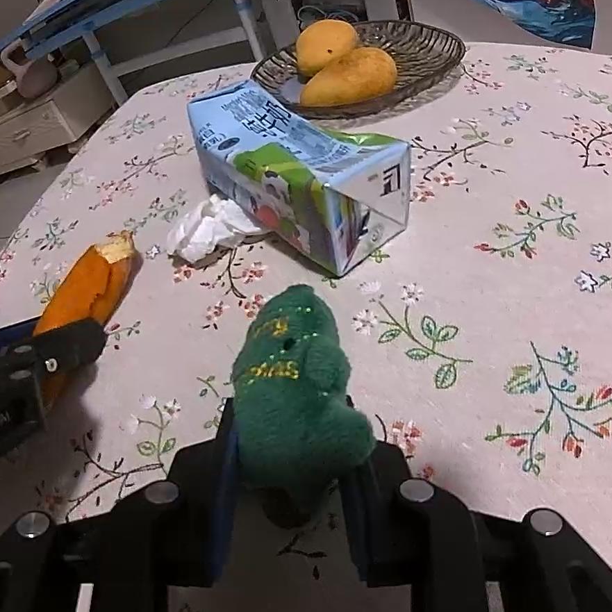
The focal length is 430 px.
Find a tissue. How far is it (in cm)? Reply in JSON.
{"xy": [213, 225], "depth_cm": 18.2}
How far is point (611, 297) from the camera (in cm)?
12.3
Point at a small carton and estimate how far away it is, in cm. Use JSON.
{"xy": [333, 194], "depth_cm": 13.4}
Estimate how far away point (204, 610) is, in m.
0.102
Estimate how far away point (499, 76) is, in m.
0.229
